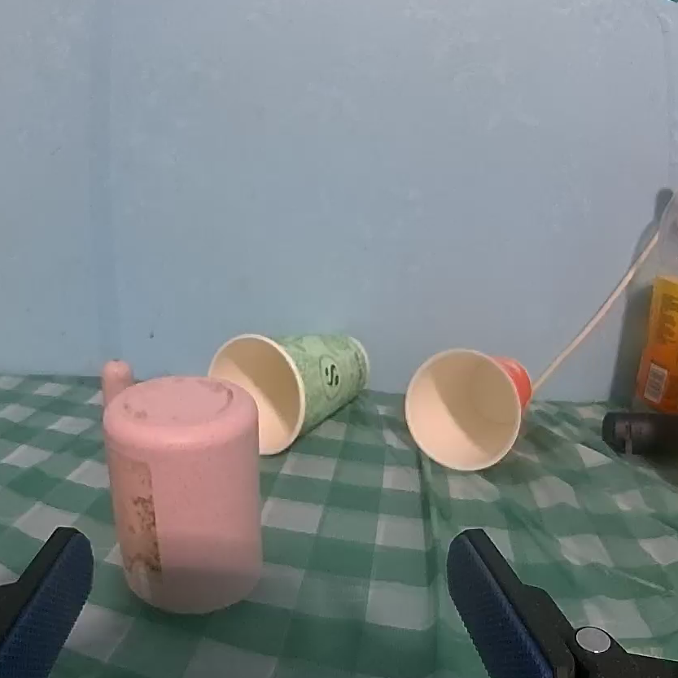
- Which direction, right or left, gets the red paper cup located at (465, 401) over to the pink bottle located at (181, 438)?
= left
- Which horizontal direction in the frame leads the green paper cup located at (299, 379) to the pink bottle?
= left
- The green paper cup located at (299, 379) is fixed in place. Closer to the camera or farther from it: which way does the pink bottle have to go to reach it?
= farther
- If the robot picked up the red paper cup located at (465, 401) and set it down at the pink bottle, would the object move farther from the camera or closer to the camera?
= closer
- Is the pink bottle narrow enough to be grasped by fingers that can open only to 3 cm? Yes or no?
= No
